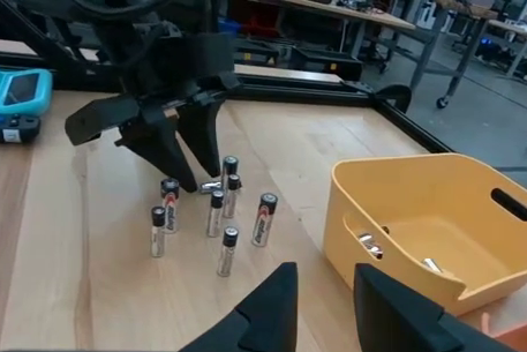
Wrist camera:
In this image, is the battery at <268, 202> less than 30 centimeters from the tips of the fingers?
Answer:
yep
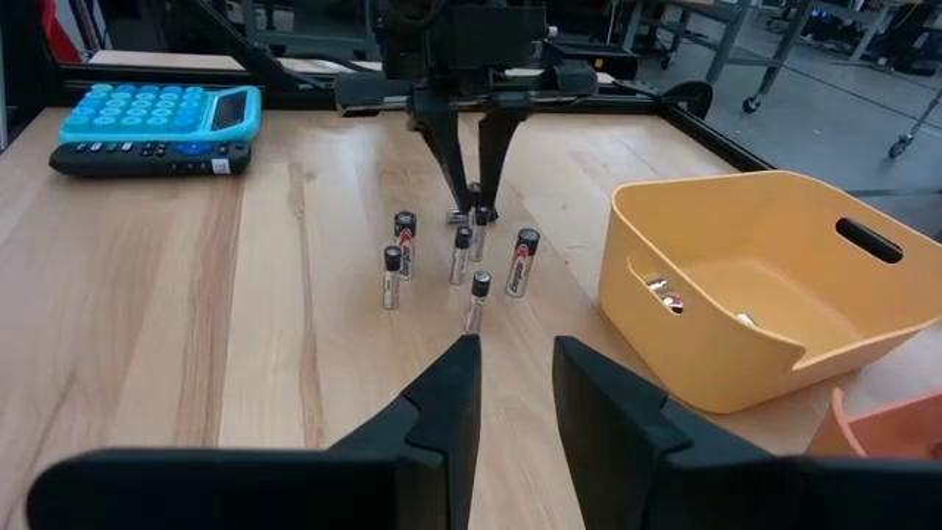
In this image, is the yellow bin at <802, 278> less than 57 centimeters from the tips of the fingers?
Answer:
yep
